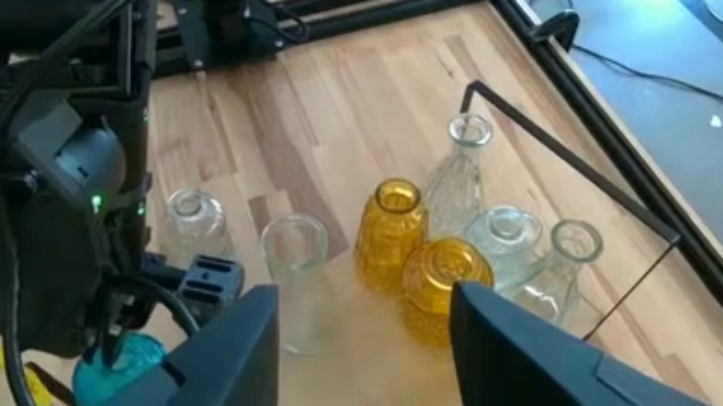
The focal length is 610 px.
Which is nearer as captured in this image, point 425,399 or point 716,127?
point 425,399

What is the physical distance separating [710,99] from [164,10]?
1.786m

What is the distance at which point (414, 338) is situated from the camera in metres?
0.533

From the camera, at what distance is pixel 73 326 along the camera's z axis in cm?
29.2

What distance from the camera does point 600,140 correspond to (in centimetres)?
72.5

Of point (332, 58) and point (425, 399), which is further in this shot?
point (332, 58)

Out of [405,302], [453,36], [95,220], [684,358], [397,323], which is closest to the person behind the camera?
[95,220]

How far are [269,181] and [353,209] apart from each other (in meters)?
0.102

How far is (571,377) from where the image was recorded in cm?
7.1

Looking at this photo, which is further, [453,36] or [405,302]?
[453,36]

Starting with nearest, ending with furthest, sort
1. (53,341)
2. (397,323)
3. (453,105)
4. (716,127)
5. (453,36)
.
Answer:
(53,341), (397,323), (453,105), (453,36), (716,127)

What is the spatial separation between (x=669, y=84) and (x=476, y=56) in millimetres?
1485

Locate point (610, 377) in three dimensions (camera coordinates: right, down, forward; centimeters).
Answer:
(2.8, 2.0, 7.2)

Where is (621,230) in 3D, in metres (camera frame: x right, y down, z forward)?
(0.273, 0.029, 0.664)

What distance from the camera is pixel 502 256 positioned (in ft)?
1.654

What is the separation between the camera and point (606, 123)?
0.730m

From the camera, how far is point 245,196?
0.669m

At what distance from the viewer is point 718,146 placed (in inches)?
73.75

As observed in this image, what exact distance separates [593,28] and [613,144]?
1.636m

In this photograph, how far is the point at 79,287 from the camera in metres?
0.268

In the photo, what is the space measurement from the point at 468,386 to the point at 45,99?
0.787ft

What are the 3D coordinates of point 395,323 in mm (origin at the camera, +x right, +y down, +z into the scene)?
(29, 107, 546)

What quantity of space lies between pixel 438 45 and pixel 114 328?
0.589m
